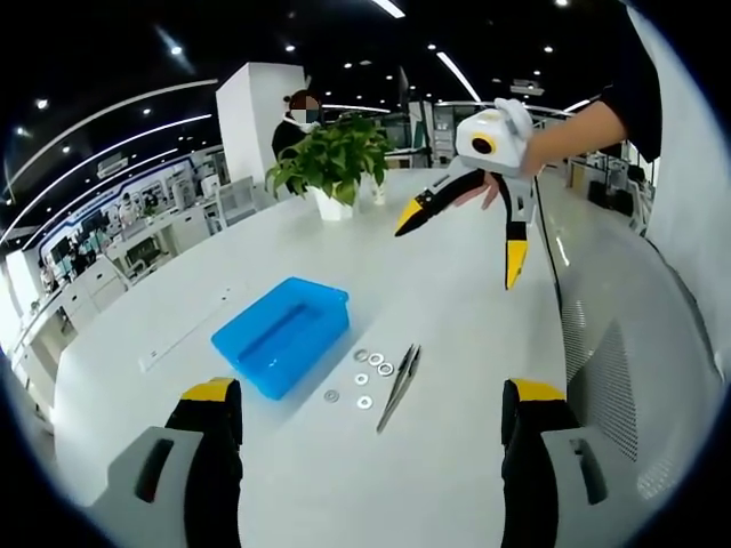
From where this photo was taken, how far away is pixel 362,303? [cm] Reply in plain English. Relative to the camera, pixel 362,303 sits at a depth of 37.9 cm.
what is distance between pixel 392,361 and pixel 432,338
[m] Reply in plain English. The estimated distance from pixel 432,338 to pixel 392,361 is 0.061 m.
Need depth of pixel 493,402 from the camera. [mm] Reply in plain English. In camera coordinates, pixel 493,402 has a depth of 200 mm.
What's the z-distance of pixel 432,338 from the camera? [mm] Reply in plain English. From where the picture was taken, pixel 432,338 is about 296 mm away.
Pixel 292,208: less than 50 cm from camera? No.
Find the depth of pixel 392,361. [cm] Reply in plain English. Pixel 392,361 is at a depth of 27.4 cm.
